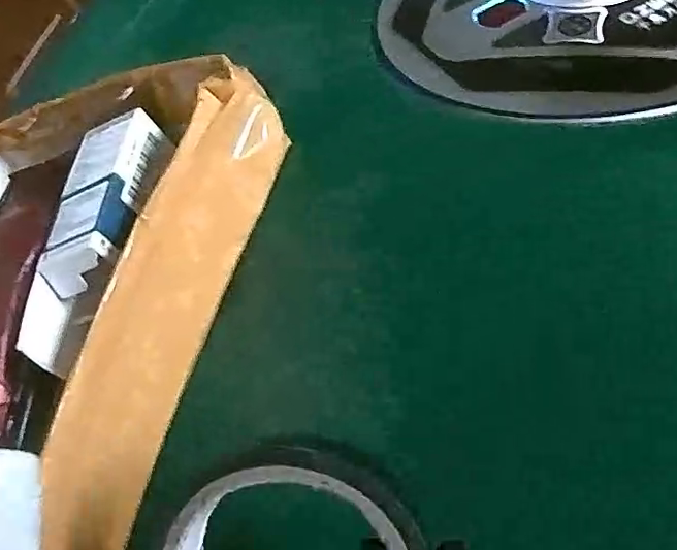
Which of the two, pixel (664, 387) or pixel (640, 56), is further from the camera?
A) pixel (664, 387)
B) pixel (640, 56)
B
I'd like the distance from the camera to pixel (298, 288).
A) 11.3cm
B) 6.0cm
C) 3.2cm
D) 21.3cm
D
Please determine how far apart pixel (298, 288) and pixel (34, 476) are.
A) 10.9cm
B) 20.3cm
A
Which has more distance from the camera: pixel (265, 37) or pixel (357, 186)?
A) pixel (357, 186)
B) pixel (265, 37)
B
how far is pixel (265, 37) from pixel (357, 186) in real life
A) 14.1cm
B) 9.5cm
A
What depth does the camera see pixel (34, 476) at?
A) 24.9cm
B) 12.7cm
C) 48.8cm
B
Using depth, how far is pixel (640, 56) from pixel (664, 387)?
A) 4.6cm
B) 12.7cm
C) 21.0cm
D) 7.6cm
B
